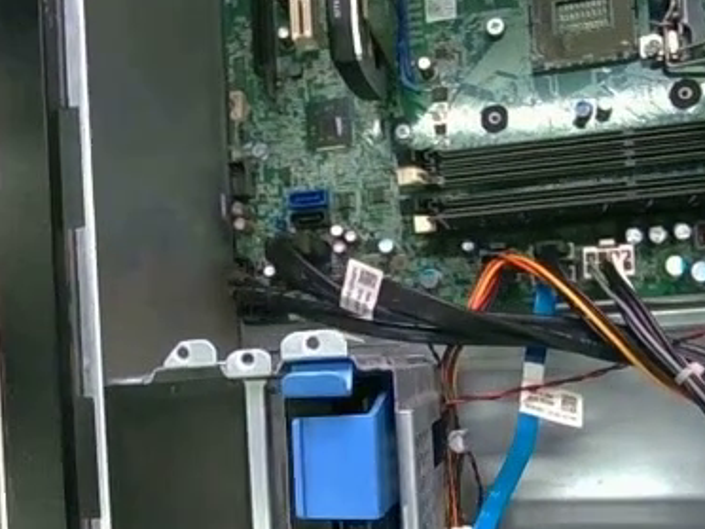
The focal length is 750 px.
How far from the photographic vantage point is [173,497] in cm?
26.5

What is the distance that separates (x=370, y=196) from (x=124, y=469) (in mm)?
165

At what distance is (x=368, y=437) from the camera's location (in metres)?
0.186

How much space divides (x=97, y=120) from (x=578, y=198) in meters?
0.186

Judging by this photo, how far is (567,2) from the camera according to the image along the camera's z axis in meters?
0.327

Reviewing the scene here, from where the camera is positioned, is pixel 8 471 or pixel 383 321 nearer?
pixel 8 471

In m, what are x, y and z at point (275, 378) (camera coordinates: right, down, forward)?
(-0.020, 0.030, 0.197)

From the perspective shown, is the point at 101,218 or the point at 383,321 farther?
the point at 383,321

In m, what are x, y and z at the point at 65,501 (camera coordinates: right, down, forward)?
(-0.074, 0.061, 0.185)

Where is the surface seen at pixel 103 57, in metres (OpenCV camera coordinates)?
(-0.071, -0.059, 0.220)

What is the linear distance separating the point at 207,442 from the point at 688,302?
0.206m

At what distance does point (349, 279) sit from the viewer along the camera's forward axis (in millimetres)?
263

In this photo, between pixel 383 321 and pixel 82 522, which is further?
pixel 383 321

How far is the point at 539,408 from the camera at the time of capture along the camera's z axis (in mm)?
268

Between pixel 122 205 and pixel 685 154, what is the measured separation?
0.706 feet

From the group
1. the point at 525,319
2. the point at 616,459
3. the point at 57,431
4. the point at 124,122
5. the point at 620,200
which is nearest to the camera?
the point at 57,431

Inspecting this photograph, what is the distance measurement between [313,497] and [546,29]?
23.1 cm

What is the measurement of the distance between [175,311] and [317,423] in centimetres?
9.7

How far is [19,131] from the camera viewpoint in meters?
0.199

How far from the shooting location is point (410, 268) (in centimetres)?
33.1

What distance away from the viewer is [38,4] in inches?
7.94

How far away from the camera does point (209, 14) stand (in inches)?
13.76

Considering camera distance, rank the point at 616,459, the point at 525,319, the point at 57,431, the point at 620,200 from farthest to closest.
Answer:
the point at 616,459 → the point at 620,200 → the point at 525,319 → the point at 57,431
